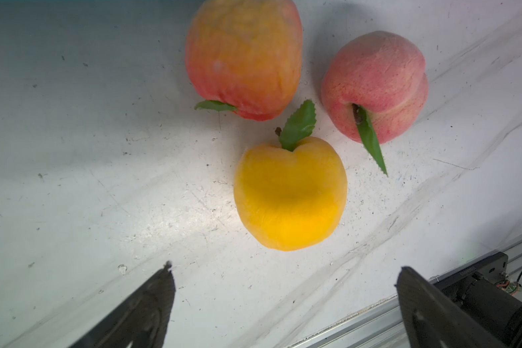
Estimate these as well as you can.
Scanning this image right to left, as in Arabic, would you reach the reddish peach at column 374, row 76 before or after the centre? before
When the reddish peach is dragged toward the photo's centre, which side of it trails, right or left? right
